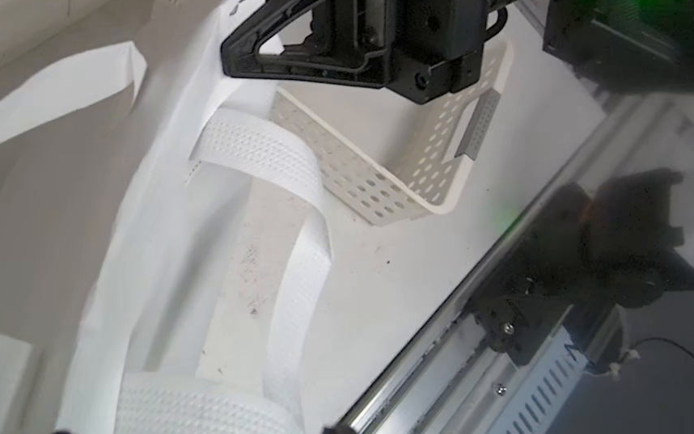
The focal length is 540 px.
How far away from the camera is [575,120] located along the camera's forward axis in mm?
712

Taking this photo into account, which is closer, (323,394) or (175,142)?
(175,142)

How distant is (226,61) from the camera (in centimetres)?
21.0

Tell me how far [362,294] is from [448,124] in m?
0.17

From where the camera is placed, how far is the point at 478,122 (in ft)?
1.69

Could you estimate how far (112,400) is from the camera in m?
0.17

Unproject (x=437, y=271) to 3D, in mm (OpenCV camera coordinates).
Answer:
(77, 46, 562)

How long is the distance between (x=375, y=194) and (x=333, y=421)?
0.18 metres

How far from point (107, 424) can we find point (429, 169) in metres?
0.40

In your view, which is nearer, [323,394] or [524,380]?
[323,394]

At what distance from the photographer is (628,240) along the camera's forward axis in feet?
1.65

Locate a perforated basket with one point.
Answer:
[405,185]

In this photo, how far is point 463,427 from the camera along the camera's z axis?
0.53 meters

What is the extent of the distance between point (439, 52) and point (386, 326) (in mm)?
318

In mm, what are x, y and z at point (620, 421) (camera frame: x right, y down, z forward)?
(243, 175, 623)

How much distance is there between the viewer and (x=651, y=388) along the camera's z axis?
0.65 meters

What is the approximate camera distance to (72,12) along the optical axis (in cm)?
40.2

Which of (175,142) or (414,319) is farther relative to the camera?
(414,319)
